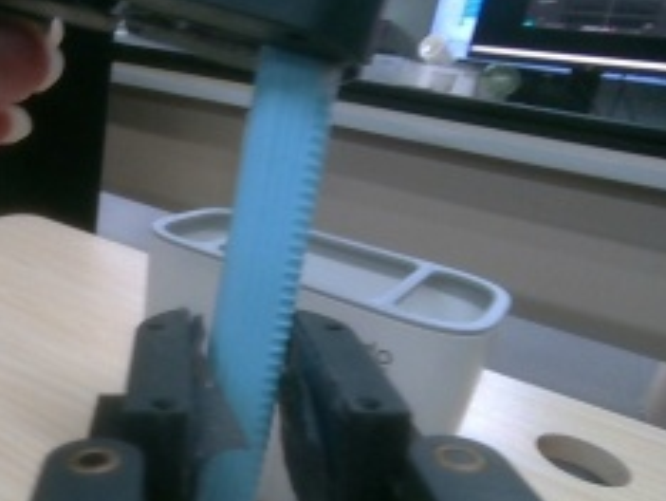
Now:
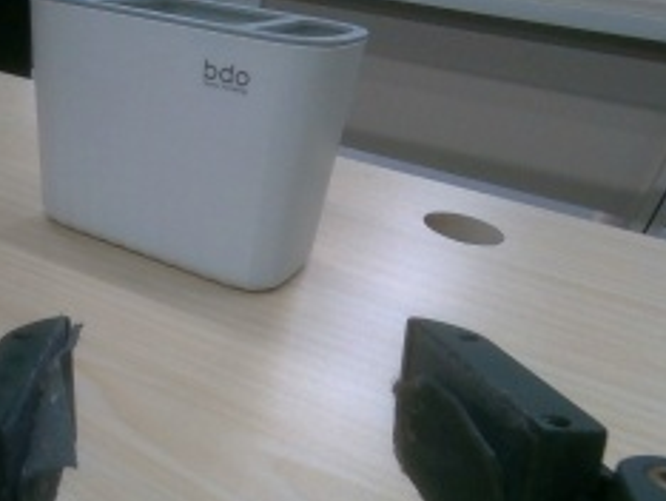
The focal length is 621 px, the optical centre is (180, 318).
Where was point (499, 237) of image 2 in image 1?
[625, 475]
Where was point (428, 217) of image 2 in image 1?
[540, 442]
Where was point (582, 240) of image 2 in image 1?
out of view
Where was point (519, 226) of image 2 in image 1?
[638, 454]
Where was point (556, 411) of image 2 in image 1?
on the gripper
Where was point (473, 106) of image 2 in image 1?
[534, 250]
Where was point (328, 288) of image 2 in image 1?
out of view
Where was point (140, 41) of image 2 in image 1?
hidden
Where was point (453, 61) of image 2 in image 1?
[514, 206]
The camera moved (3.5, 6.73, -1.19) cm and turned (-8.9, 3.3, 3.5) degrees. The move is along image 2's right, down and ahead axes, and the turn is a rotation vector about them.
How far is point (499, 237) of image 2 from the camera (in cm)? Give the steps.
In image 1: (625, 475)
Lens distortion: small
Without the rotation = (625, 475) rotated by (8.9, -3.3, -3.5) degrees = (569, 347)
Disparity in y = 347 − 237 = 110 px
Pixels from centre = 347 − 318 = 29 px
Depth = (focal length × move down − pixels from centre × move ahead) / disparity = (621 × 6.73 − 29 × (-1.19)) / 110 = (4179.33 − (-34.51)) / 110 = 4213.84 / 110 = 38.3 cm
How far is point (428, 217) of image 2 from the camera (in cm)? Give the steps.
In image 1: (540, 442)
Lens distortion: small
Without the rotation = (540, 442) rotated by (8.9, -3.3, -3.5) degrees = (492, 322)
Disparity in y = 322 − 217 = 105 px
Pixels from centre = 322 − 318 = 4 px
Depth = (focal length × move down − pixels from centre × move ahead) / disparity = (621 × 6.73 − 4 × (-1.19)) / 105 = (4179.33 − (-4.76)) / 105 = 4184.09 / 105 = 39.8 cm
